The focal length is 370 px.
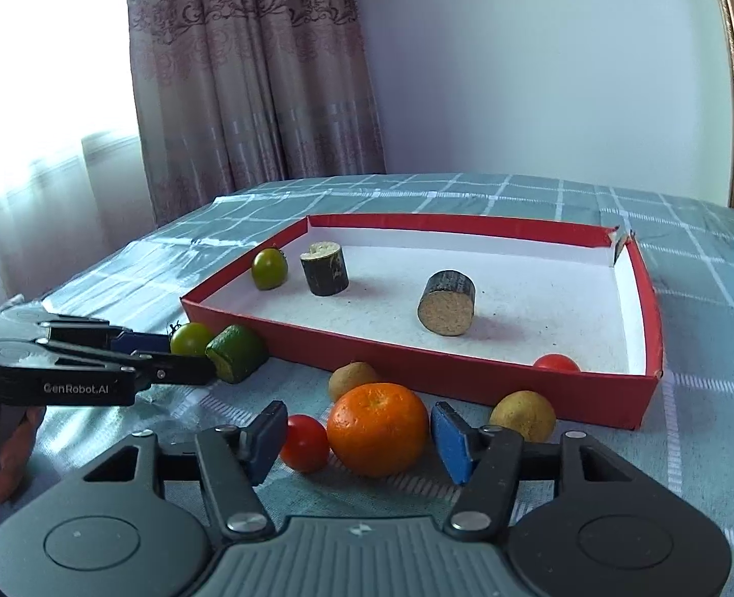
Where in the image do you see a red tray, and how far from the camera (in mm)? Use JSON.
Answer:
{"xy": [464, 383], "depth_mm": 179}

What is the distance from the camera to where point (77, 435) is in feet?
0.614

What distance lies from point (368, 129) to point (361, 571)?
151.4cm

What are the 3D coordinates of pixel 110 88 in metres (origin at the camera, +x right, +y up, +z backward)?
(-0.722, 0.612, -0.783)

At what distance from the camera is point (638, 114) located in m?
0.740

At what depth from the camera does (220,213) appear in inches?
26.23

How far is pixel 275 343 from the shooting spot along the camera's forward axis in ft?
0.772

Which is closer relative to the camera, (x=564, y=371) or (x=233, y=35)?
(x=564, y=371)

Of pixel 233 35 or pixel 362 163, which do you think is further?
pixel 362 163

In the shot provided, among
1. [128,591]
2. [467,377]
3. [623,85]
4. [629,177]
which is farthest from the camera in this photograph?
[629,177]

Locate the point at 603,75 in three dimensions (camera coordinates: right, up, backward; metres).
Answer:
(0.642, 0.615, -0.758)

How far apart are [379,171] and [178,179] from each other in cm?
78.4

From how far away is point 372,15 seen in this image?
1.131 metres

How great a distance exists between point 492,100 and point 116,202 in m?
1.160

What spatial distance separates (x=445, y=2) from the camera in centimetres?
94.3

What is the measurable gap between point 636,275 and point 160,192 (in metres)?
1.039

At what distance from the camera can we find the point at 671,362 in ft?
0.593

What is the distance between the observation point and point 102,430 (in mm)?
192

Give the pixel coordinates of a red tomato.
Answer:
[555, 361]
